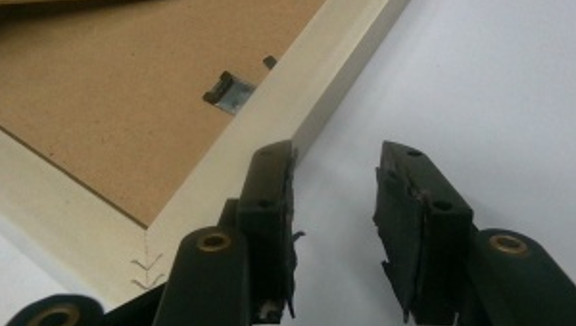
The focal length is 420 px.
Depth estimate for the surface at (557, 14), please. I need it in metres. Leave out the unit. 0.168
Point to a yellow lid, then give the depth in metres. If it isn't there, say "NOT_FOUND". NOT_FOUND
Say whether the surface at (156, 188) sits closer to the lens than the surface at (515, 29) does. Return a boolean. true
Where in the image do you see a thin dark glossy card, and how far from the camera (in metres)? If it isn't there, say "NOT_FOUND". NOT_FOUND
